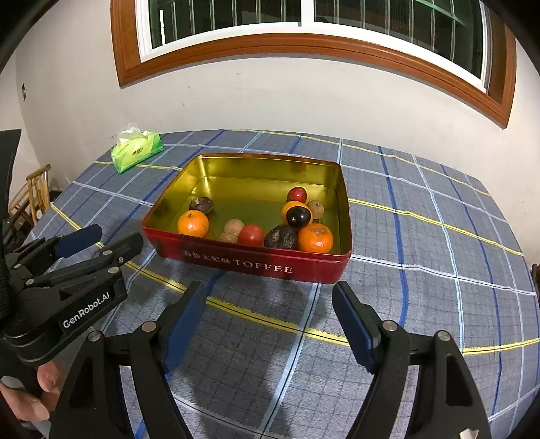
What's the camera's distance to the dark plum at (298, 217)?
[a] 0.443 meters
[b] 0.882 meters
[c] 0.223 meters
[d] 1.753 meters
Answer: c
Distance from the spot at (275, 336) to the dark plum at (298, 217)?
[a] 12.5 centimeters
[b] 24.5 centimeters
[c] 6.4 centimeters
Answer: a
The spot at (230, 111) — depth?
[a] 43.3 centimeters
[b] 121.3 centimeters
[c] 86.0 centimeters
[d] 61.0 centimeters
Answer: d
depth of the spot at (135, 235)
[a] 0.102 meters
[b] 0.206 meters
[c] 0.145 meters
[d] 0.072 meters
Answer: c
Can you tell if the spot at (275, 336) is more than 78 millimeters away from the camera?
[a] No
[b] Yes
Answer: b
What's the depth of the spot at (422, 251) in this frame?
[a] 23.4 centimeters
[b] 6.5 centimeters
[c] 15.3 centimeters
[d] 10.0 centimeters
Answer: a
